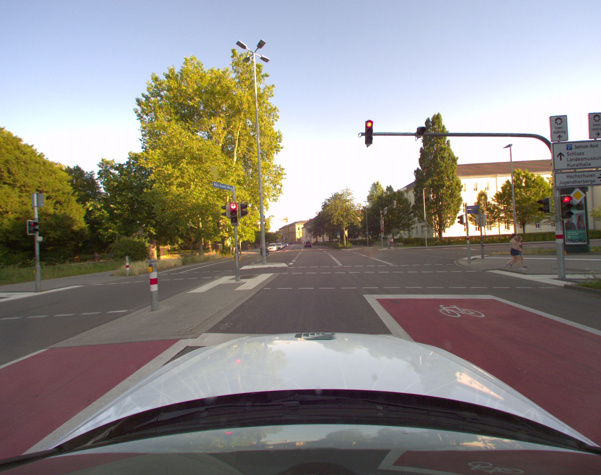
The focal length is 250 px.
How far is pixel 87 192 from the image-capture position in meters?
47.6

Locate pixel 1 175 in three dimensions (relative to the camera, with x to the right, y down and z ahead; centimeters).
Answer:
(-3281, -673, 2893)

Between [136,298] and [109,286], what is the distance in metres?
4.89

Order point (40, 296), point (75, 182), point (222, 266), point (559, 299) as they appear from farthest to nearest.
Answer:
point (75, 182) → point (222, 266) → point (40, 296) → point (559, 299)

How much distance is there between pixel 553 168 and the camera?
8403mm

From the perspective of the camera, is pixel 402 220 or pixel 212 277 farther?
pixel 402 220

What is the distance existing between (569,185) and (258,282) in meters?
11.7

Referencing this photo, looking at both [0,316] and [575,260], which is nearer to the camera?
[0,316]

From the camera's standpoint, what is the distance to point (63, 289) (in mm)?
12203

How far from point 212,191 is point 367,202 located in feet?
116

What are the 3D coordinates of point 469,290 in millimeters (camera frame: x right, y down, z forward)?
(4977, 1552, 7026)

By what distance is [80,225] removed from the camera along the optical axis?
32.1m

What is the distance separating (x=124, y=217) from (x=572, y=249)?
179ft

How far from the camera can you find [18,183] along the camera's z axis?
88.5ft

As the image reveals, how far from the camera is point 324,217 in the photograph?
45.9 metres

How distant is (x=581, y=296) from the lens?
6.11 m

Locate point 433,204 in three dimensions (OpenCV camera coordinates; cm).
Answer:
(2120, -517, 3835)

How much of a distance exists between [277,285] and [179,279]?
20.9 feet

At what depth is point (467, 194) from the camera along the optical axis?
163 feet

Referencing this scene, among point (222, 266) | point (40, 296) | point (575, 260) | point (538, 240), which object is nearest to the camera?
point (40, 296)

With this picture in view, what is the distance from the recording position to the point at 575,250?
15.8 m

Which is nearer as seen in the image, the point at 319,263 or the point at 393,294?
the point at 393,294

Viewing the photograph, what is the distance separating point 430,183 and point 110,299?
41.0 metres
